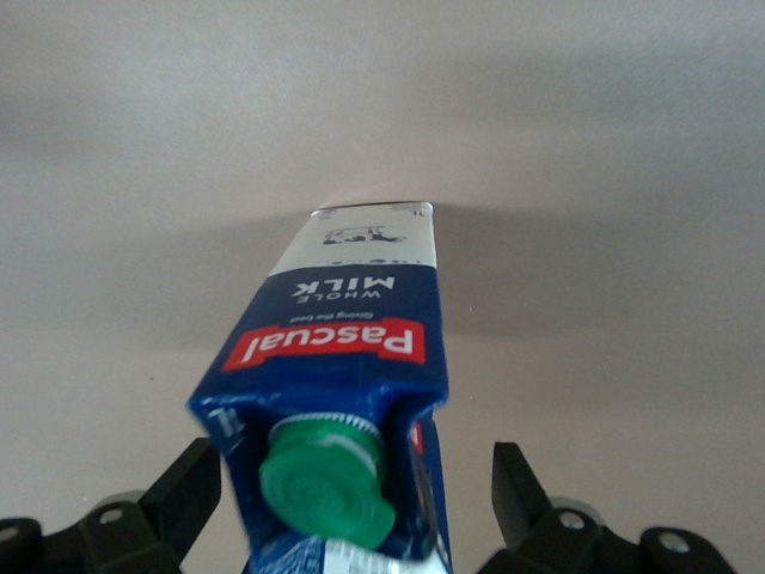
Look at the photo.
Question: The green cap near (x=323, y=471) is how far from the camera? Answer in a sentence.
Answer: The camera sees the green cap near (x=323, y=471) at a depth of 10.8 cm.

Question: What's the horizontal offset of the green cap near (x=323, y=471) from the tool tip in this view? Answer in a sentence.
Answer: The left/right displacement of the green cap near (x=323, y=471) relative to the tool tip is 0.4 cm left.

